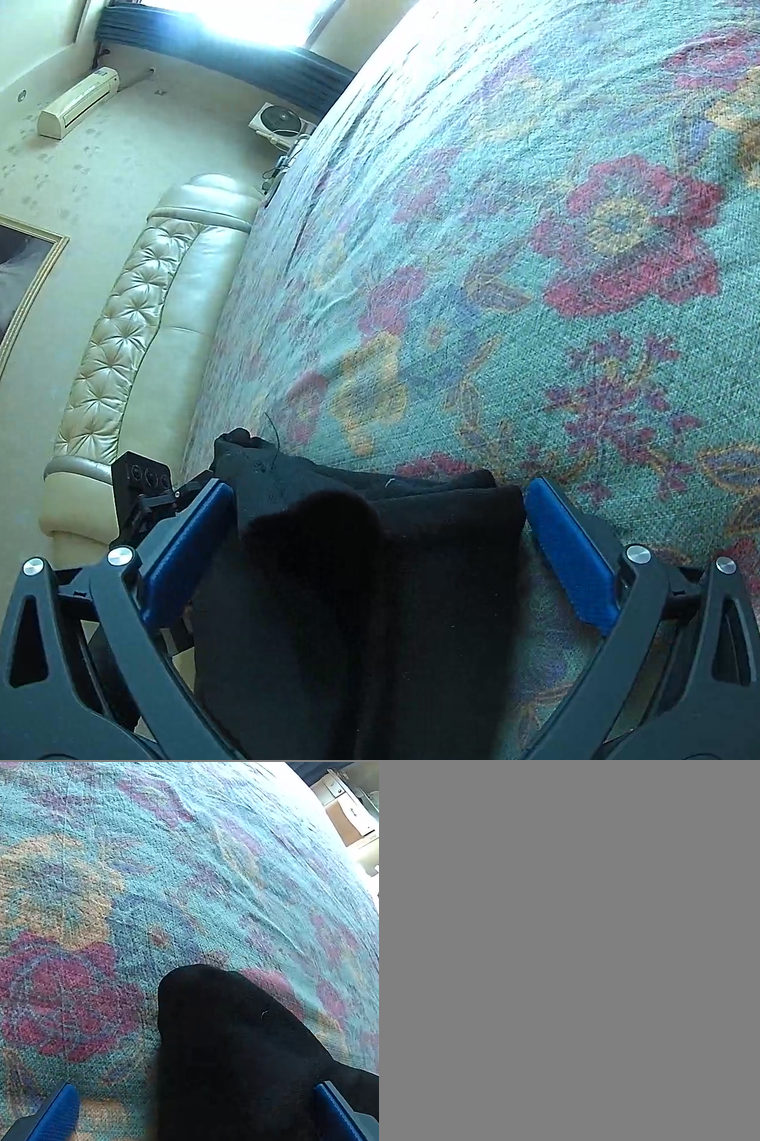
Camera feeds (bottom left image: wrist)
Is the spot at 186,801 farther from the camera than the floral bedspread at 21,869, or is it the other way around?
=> spot at 186,801
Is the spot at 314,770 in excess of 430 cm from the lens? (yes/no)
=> No
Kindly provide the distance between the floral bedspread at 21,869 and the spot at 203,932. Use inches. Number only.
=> 4.6
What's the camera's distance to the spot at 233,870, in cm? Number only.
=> 27.1
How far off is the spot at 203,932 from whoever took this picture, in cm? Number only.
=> 19.7
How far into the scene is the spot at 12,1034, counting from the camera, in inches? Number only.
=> 3.8
